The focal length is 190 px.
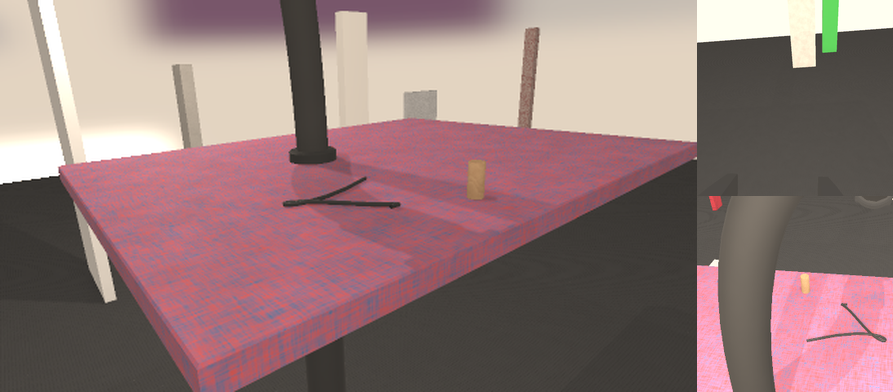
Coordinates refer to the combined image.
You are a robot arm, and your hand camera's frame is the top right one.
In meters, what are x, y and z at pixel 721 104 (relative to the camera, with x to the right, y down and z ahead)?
(-0.768, 0.066, 1.994)

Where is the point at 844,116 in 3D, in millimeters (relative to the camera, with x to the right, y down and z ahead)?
(436, 158, 1680)

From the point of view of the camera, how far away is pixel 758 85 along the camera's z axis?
7.579ft

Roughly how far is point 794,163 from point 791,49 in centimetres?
165.8

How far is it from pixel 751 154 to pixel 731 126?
1.365ft

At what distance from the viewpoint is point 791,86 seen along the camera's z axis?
7.293 feet

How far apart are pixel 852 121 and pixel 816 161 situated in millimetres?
523

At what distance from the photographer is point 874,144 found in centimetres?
137.8

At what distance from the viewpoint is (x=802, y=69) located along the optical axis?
2602mm

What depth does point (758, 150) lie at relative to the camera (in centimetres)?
140.2

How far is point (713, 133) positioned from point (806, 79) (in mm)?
1237

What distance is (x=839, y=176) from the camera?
117.7 centimetres

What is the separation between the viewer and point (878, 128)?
1.52 meters

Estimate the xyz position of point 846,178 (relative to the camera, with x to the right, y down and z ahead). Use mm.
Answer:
(313, 486, 1162)

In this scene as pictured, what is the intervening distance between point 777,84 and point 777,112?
1.891 feet

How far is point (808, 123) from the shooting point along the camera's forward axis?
1633mm

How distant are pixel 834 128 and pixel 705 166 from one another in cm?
99.0

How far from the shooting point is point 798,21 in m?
2.36
